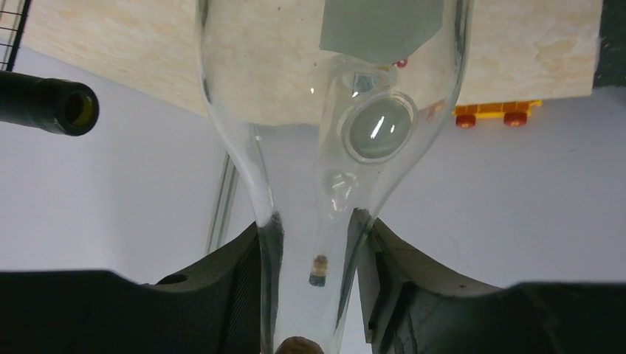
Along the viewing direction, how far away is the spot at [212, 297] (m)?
The spot at [212, 297] sits about 0.061 meters away.

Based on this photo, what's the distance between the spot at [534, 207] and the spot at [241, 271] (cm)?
roughly 44.4 centimeters

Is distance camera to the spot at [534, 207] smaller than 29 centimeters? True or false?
False

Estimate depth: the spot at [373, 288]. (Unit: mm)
It's roughly 113 millimeters from the lens.

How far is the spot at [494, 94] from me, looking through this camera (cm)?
Roughly 38.3 centimeters.

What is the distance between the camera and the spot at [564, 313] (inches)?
Maybe 1.3 inches.

